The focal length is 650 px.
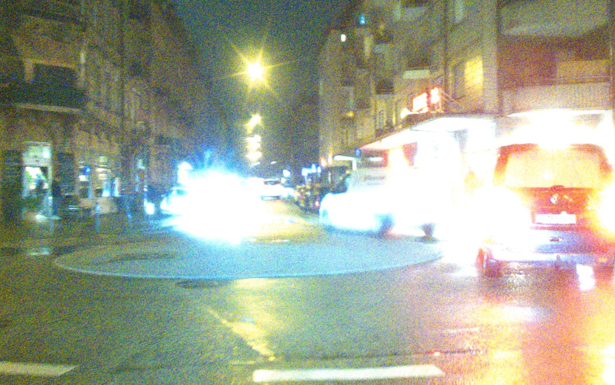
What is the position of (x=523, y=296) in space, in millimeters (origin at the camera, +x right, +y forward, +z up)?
(2803, 8396, -1284)

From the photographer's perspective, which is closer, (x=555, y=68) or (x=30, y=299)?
(x=30, y=299)

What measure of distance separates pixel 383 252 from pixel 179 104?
48.5 m

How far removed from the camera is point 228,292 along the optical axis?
8.85m

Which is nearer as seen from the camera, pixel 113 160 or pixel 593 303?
pixel 593 303

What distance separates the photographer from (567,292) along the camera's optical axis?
853 centimetres

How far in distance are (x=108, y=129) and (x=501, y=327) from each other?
103ft

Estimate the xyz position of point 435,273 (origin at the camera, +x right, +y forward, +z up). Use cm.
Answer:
(202, 1021, -122)

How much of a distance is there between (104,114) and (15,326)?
28.6m

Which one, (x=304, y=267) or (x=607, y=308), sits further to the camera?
(x=304, y=267)

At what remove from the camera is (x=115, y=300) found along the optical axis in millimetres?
8369

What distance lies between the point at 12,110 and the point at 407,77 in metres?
17.7

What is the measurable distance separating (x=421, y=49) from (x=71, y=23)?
16.1 m

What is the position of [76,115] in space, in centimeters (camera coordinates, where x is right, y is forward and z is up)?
(-985, 2789, 311)

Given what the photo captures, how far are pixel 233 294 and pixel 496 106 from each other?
16478 millimetres

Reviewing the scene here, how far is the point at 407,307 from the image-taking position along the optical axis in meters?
7.60

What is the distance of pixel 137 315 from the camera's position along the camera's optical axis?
7.38 meters

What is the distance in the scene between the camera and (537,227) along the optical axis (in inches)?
347

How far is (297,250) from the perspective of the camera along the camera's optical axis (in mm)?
12628

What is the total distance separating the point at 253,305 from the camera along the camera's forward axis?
7.90 meters

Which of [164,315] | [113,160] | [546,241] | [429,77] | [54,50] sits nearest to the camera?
[164,315]

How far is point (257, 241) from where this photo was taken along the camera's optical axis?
1425 cm

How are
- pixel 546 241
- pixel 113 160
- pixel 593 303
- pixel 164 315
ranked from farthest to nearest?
1. pixel 113 160
2. pixel 546 241
3. pixel 593 303
4. pixel 164 315
